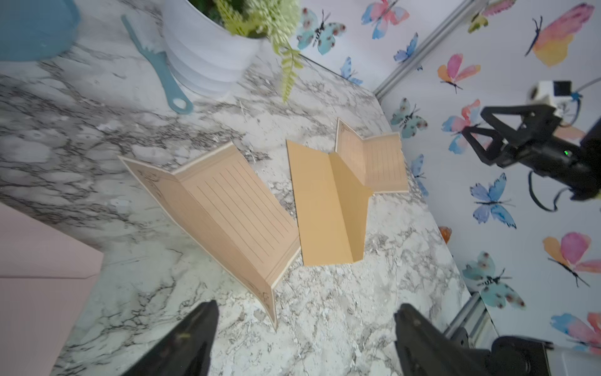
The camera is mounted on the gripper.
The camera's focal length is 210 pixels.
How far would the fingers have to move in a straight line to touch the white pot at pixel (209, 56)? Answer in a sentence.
Measured from the fingertips, the white pot at pixel (209, 56) is 0.29 metres away.

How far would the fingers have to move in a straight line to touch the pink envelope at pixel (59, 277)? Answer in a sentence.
Measured from the fingertips, the pink envelope at pixel (59, 277) is 0.22 metres away.

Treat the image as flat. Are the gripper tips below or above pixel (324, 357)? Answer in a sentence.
In the image, the gripper tips are above pixel (324, 357).

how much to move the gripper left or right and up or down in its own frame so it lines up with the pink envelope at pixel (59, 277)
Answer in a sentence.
Aligning the claw with the pink envelope at pixel (59, 277) in the tool frame takes 0.20 metres left and 0.05 metres down.

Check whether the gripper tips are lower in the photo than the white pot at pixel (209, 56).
Yes.

